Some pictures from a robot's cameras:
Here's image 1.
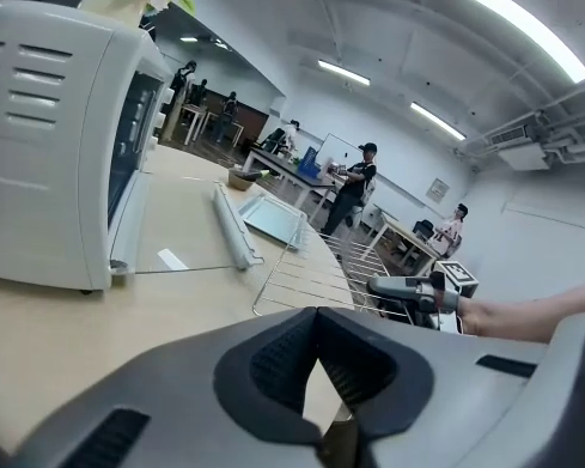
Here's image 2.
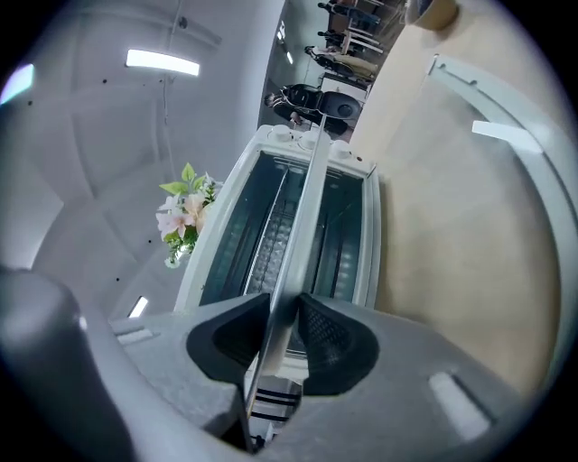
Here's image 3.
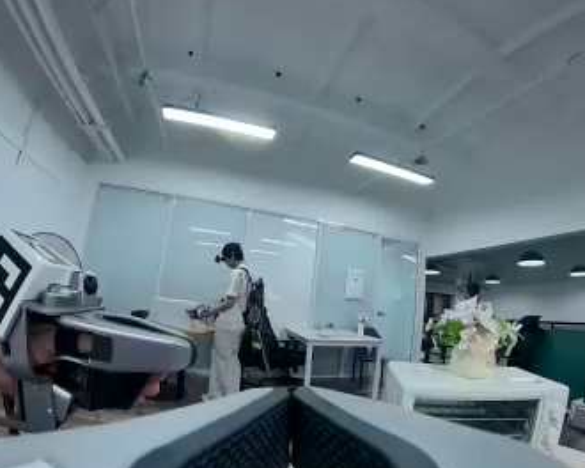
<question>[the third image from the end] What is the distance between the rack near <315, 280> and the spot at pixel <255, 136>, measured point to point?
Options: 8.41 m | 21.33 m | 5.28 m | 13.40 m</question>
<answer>5.28 m</answer>
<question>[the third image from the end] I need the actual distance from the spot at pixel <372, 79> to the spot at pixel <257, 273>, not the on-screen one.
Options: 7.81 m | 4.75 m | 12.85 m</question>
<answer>4.75 m</answer>
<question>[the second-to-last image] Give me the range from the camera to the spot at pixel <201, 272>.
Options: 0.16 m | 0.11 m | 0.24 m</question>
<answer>0.16 m</answer>
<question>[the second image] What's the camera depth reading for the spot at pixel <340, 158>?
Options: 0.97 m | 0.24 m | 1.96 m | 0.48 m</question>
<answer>0.24 m</answer>
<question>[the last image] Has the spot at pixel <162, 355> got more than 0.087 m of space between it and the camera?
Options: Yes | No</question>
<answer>Yes</answer>
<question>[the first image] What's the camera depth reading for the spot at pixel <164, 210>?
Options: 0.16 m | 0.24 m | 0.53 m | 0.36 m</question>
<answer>0.36 m</answer>
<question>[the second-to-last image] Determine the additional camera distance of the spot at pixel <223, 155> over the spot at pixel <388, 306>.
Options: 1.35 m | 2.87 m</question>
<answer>2.87 m</answer>
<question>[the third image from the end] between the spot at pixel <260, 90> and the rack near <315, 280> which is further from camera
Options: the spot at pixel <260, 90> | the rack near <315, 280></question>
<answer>the spot at pixel <260, 90></answer>
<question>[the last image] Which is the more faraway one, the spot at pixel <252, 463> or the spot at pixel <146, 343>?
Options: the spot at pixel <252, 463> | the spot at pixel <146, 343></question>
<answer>the spot at pixel <146, 343></answer>
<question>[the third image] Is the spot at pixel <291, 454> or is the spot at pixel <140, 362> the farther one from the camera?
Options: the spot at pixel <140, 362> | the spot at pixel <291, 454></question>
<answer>the spot at pixel <140, 362></answer>
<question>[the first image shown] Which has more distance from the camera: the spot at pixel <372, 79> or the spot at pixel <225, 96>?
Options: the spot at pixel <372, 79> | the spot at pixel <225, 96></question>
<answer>the spot at pixel <225, 96></answer>
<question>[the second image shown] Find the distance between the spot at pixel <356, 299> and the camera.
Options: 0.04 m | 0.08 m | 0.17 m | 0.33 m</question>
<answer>0.17 m</answer>
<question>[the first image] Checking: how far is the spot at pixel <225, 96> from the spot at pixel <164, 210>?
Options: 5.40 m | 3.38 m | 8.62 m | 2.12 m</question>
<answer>5.40 m</answer>
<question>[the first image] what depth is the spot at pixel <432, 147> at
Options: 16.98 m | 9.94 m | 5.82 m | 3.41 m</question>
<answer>3.41 m</answer>
